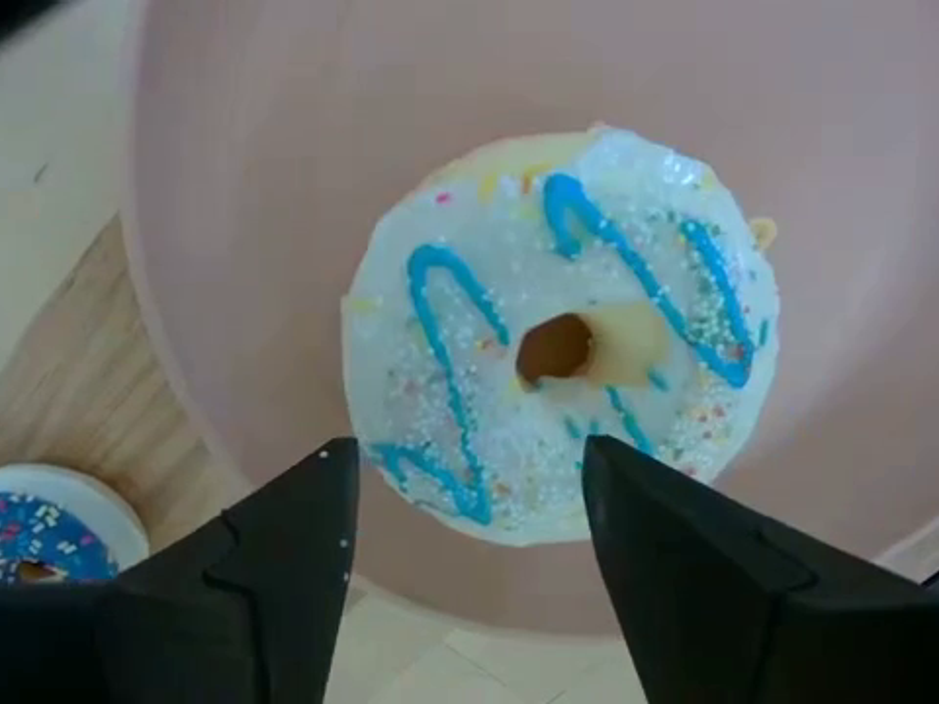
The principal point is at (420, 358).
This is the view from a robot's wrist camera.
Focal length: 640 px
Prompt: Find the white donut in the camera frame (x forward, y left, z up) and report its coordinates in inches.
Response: (4.0, -1.0, 0.8)

